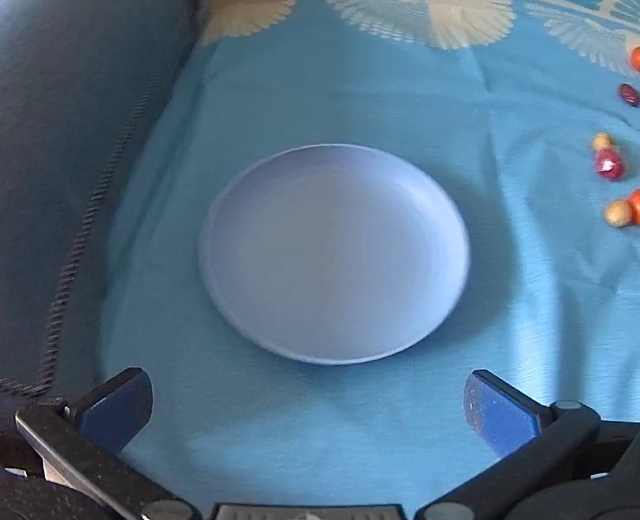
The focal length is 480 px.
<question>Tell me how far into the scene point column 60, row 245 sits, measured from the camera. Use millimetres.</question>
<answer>306 millimetres</answer>
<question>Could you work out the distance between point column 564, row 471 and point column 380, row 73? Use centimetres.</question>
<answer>49.4 centimetres</answer>
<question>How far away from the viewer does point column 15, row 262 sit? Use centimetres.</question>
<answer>26.0 centimetres</answer>
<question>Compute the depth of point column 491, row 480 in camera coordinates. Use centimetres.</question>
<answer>6.9 centimetres</answer>
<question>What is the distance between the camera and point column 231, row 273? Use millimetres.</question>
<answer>354 millimetres</answer>
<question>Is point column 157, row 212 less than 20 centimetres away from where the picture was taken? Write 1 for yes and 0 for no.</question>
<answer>0</answer>
